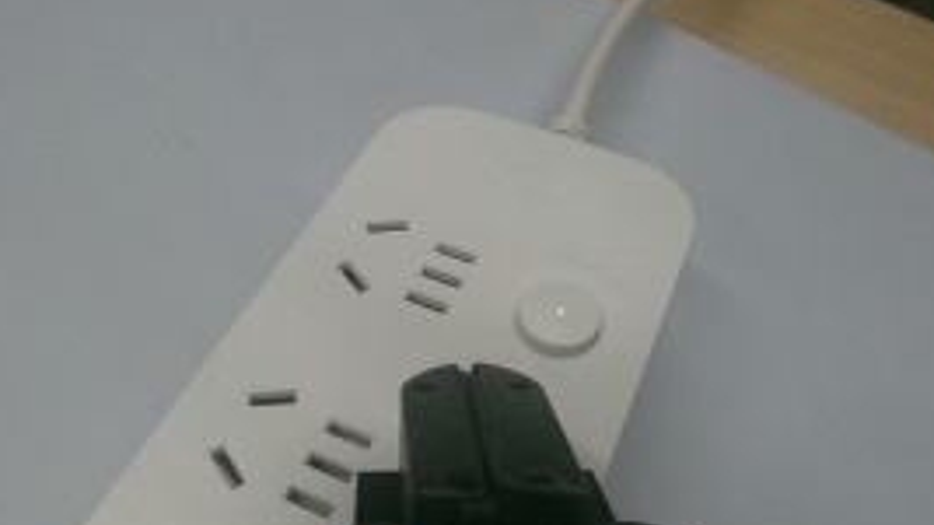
Input: What displacement of the white power strip at (491,250), in camera-frame left/right, up/down and forward/back, would make it coincide with the round switch at (557,306)? (in mm) Positive means right and down and forward.
Output: 10, 11, -8
Input: Please say whether the round switch is narrow enough for gripper fingers that open to 30 millimeters. (yes/no)
Output: Yes
